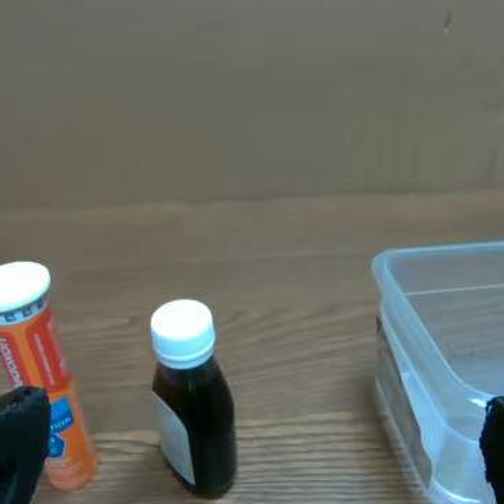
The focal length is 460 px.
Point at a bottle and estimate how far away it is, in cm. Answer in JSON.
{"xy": [193, 398], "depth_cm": 22.0}
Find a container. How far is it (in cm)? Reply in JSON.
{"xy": [6, 294], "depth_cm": 19.4}
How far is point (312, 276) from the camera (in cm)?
44.8
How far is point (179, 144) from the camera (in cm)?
57.6
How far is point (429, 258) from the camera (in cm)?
29.1
